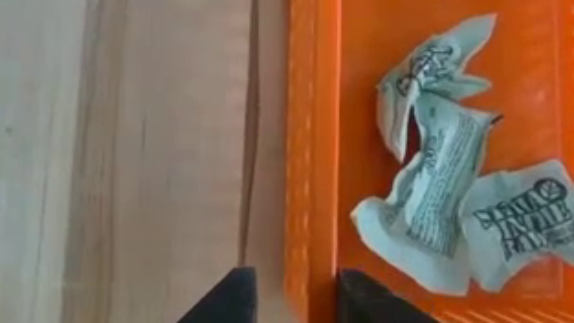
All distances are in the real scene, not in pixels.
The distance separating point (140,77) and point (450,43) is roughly 0.081 meters.
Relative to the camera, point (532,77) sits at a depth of 0.187 meters.
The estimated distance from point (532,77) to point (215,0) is 0.098 meters.
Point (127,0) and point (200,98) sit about 0.031 meters from each other.
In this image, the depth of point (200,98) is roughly 0.156 meters.
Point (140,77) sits 0.153 meters from the camera.
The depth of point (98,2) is 0.152 meters.
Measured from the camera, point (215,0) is 0.162 meters away.
